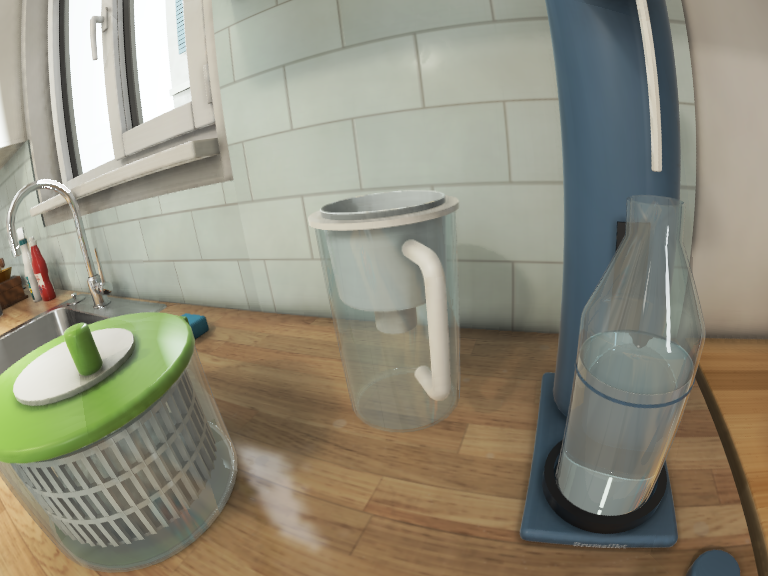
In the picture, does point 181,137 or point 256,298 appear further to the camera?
point 181,137

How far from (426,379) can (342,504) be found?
125 mm

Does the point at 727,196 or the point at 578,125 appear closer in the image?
the point at 578,125

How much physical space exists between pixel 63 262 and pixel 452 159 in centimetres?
130.7

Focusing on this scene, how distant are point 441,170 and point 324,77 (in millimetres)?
209

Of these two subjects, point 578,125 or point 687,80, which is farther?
point 687,80

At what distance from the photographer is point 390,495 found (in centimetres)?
28.8

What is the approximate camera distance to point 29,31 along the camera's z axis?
775 mm

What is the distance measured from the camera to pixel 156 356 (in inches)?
10.30

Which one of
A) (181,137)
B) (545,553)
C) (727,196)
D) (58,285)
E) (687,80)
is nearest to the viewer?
(545,553)

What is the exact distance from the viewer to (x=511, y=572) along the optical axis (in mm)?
205

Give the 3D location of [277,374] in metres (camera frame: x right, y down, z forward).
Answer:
(-0.137, 0.111, 0.485)

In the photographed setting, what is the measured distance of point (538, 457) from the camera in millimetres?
285

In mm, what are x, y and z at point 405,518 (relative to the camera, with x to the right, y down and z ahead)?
(16, 176, 264)

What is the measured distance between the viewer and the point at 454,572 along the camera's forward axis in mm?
214

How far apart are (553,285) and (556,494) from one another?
0.297m

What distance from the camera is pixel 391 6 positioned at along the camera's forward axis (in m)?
0.411

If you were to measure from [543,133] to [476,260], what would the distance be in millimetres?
183

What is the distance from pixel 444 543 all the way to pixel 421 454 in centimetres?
9.8

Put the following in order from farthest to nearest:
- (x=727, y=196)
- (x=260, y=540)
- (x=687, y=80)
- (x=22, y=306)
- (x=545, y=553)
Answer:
(x=22, y=306), (x=727, y=196), (x=687, y=80), (x=260, y=540), (x=545, y=553)

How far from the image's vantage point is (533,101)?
398 mm

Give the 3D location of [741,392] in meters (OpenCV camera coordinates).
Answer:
(0.395, 0.115, 0.297)

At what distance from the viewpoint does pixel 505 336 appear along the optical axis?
1.663 feet
